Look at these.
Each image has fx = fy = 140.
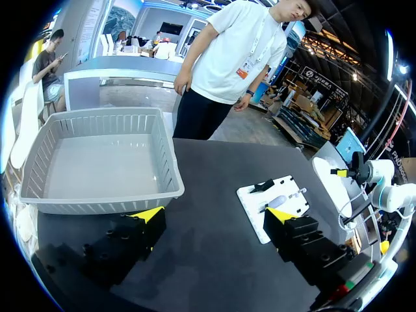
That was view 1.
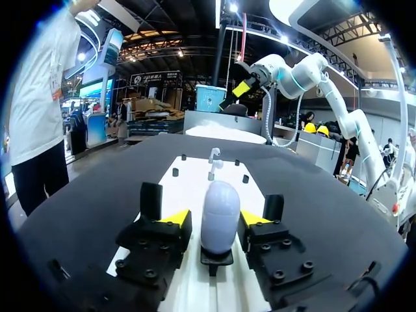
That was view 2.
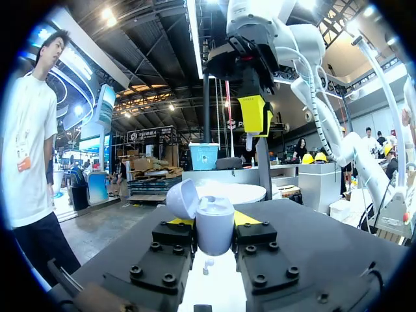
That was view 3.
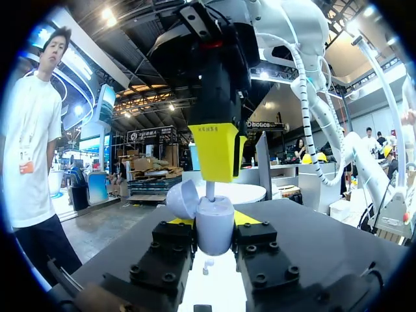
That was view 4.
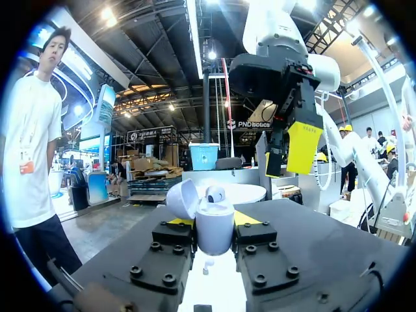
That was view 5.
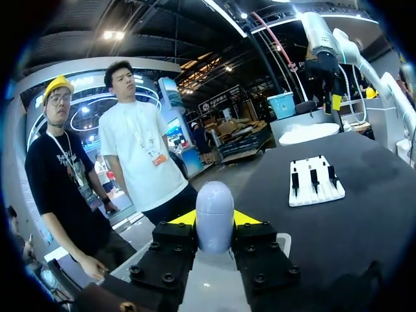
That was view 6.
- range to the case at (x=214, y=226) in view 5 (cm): 8
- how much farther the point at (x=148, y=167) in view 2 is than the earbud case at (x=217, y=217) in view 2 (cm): 18
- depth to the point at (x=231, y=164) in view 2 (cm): 31
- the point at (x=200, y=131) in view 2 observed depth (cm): 101
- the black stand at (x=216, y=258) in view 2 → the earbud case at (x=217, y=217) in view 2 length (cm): 3
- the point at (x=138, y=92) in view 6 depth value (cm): 305
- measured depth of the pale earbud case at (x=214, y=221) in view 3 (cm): 8
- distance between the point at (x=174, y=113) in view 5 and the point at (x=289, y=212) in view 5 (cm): 669
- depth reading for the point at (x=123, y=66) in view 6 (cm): 53
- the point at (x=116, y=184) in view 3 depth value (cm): 306
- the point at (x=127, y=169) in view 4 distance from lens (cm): 285
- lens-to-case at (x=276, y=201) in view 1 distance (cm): 29
